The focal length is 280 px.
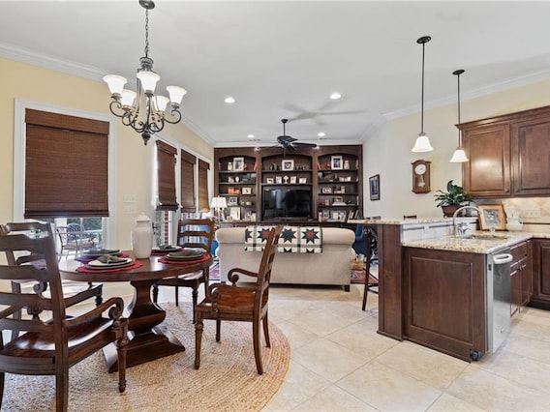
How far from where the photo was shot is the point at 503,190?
149 inches

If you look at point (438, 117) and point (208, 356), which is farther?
point (438, 117)

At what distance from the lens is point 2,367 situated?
4.34 ft

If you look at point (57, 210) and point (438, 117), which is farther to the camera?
point (438, 117)

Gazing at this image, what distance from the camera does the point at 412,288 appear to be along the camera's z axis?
8.16 ft

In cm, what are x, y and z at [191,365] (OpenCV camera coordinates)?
(-62, 117, 204)

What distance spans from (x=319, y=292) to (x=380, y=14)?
10.5 feet

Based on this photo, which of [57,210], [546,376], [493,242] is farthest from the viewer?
[57,210]

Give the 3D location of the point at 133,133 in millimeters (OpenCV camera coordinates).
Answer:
(-1915, -970, 3693)

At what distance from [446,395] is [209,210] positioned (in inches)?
234

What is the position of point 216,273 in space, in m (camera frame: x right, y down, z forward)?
(-1.06, 1.21, 4.99)

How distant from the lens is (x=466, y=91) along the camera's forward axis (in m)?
4.16

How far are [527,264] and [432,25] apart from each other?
106 inches

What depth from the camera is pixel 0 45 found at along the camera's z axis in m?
2.77

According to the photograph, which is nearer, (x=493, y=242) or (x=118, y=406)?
(x=118, y=406)

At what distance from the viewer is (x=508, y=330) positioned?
8.06ft

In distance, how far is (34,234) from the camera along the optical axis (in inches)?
85.8

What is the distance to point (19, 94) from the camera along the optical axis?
2940mm

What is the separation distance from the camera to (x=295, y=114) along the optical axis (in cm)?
523

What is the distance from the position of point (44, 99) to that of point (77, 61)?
0.58m

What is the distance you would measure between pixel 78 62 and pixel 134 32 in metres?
1.03

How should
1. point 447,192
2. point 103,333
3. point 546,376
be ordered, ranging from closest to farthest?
point 103,333 < point 546,376 < point 447,192

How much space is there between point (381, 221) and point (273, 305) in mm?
1613
